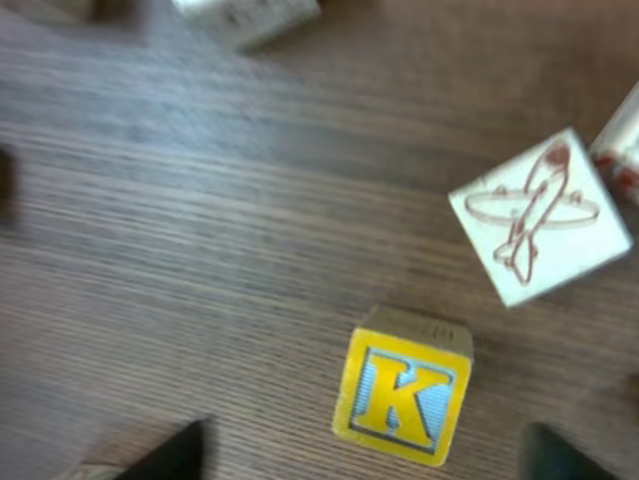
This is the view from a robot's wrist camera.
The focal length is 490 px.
If columns are counted from the image's right edge, is the white cube at pixel (541, 222)'s column number minus the yellow cube at pixel (408, 367)'s negative or positive?
negative
Which side of the white cube at pixel (541, 222), right or left from the camera's view, is farther from the yellow cube at pixel (408, 367) for a hand to reach in?
right
